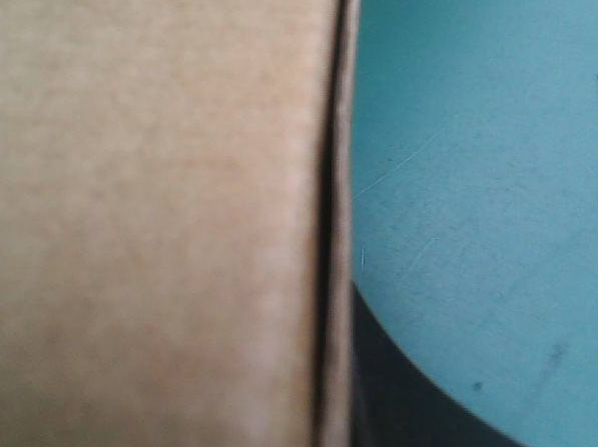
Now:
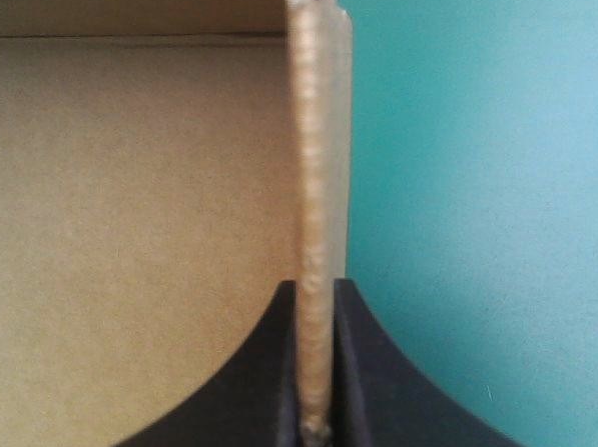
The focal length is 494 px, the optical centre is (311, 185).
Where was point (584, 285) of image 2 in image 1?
[514, 151]
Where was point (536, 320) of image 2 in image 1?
[442, 182]
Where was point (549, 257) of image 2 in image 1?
[480, 111]
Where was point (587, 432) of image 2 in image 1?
[469, 326]
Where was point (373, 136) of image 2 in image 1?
out of view
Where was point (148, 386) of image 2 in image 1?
out of view
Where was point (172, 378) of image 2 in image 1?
out of view
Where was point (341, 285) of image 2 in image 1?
on the gripper
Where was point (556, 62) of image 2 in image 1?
out of view
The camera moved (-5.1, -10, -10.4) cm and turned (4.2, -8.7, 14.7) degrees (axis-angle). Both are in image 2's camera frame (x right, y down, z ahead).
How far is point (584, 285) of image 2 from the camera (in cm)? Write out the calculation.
Match in image 1: (514, 151)
Lens distortion: small
Corrected for the turn = (514, 151) rotated by (-4.2, 8.7, -14.7) degrees = (594, 122)
Shift in y = 122 - 285 = -163 px
Pixels from centre = 122 - 185 = -63 px
Depth = (focal length · move down - pixels from centre · move ahead) / shift = (494 · (-10) - (-63) · (-10.4)) / (-163) = (-4940 - 655.2) / (-163) = -5595.2 / (-163) = 34.3 cm
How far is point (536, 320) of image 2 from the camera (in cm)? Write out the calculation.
Match in image 1: (442, 182)
Lens distortion: small
Corrected for the turn = (442, 182) rotated by (-4.2, 8.7, -14.7) degrees = (525, 174)
Shift in y = 174 - 320 = -146 px
Pixels from centre = 174 - 185 = -11 px
Depth = (focal length · move down - pixels from centre · move ahead) / shift = (494 · (-10) - (-11) · (-10.4)) / (-146) = (-4940 - 114.4) / (-146) = -5054.4 / (-146) = 34.6 cm
